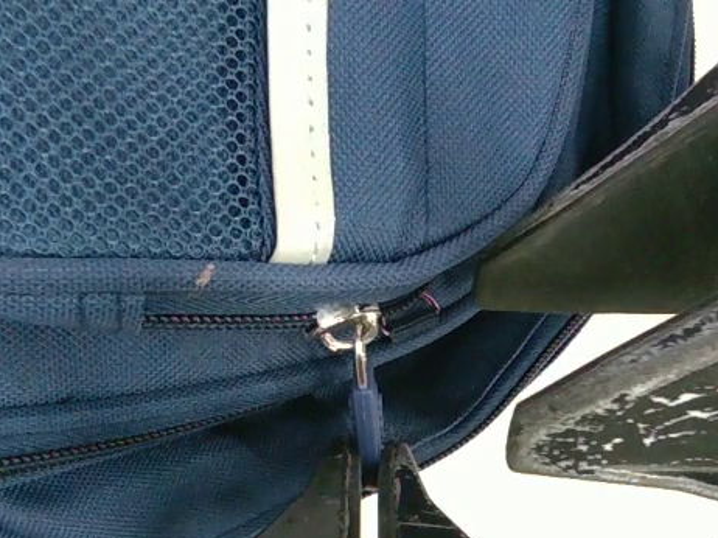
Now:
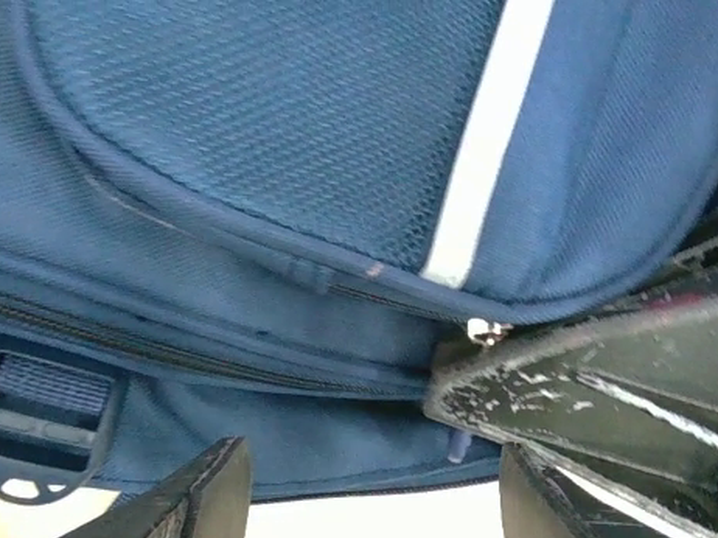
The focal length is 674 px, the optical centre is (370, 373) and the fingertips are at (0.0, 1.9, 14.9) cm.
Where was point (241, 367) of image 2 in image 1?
[58, 452]
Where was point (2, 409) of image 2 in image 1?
out of view
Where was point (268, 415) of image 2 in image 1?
[123, 485]
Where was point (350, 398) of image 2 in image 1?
[212, 427]
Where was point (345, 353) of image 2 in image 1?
[194, 382]
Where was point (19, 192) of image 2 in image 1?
out of view
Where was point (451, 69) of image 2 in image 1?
out of view
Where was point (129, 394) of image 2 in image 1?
out of view
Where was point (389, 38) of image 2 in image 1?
out of view
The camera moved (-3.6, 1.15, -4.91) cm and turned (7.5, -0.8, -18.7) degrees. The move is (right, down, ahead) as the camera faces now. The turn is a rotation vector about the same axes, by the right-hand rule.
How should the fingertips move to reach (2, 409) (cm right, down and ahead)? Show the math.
Match in image 1: out of view, so can't triangulate
Estimated depth ≈ 15.7 cm
Right of the camera = (x − centre x) × depth ÷ focal length = (2 − 370) × 15.7 ÷ 674 = -8.6 cm
Down from the camera = (y − centre y) × depth ÷ focal length = (409 − 373) × 15.7 ÷ 674 = 0.8 cm
Offset = (right, down, depth) − fingertips = (-8.6, 0.8, 15.7) − (0.0, 1.9, 14.9) = (-8.6, -1.1, 0.8) cm
Between the fingers? no
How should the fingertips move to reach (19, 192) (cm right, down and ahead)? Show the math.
Match in image 1: out of view, so can't triangulate
Estimated depth ≈ 13.6 cm
Right of the camera = (x − centre x) × depth ÷ focal length = (19 − 370) × 13.6 ÷ 674 = -7.1 cm
Down from the camera = (y − centre y) × depth ÷ focal length = (192 − 373) × 13.6 ÷ 674 = -3.7 cm
Offset = (right, down, depth) − fingertips = (-7.1, -3.7, 13.6) − (0.0, 1.9, 14.9) = (-7.1, -5.6, -1.3) cm
Between the fingers? no
